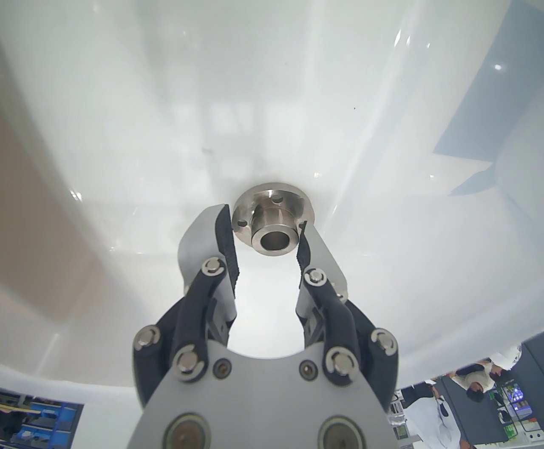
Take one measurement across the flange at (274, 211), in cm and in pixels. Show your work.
Actual span ~ 4.5 cm
Endpoints: (249, 245), (293, 186)
Apparent span = sqrt((293 - 249)**2 + (245 - 186)**2) = 74 px
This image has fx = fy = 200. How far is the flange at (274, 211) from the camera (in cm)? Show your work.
Distance = focal length * actual span / apparent span = 200 * 4.5 / 74 = 12.2 cm
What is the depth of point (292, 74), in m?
0.085
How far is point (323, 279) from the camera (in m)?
0.090
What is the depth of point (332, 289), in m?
0.086
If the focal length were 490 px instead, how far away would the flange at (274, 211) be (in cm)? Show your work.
Distance = focal length * actual span / apparent span = 490 * 4.5 / 74 = 29.8 cm
